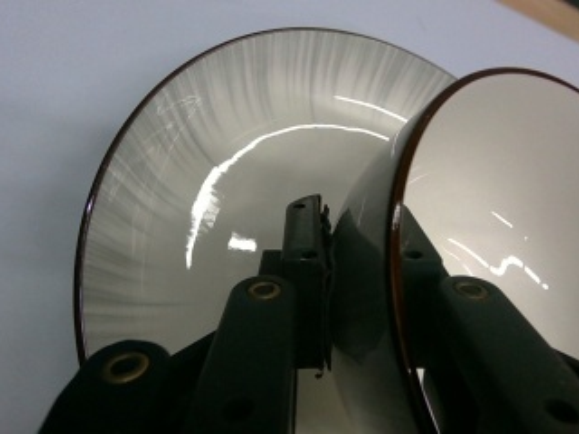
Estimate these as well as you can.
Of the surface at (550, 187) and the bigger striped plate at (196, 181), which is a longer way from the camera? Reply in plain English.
The surface at (550, 187), it's more distant.

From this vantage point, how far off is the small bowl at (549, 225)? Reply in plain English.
Somewhere near 161 millimetres.

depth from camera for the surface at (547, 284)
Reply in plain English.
The surface at (547, 284) sits about 163 millimetres away.

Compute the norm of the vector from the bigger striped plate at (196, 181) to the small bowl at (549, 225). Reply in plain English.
Somewhere around 145 millimetres.

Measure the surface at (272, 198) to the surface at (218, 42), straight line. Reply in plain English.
Best guess: 75 millimetres.

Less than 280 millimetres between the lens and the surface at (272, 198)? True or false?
true

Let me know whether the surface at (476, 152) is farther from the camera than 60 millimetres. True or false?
true

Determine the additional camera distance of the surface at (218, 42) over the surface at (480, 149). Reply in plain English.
Approximately 22 millimetres.

